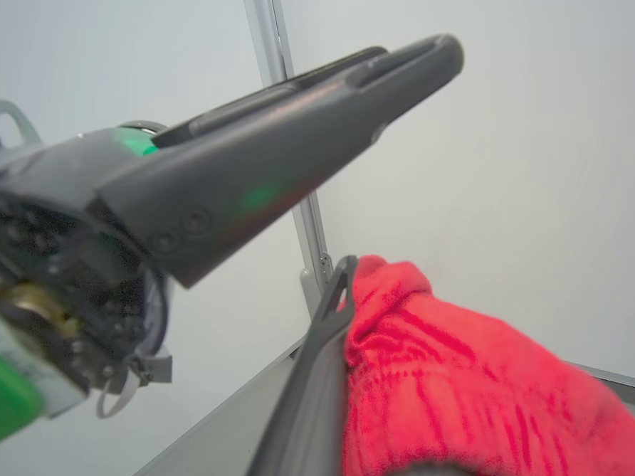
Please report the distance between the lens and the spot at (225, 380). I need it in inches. The camera is 28.9 inches from the spot at (225, 380).
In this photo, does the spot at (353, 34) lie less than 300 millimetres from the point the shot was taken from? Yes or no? no
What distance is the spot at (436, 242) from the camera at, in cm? Close to 72.9 centimetres.
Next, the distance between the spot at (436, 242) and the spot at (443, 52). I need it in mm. 680 millimetres or so.
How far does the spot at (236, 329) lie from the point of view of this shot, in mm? Around 741 millimetres.
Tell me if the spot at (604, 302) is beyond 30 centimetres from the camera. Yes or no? yes
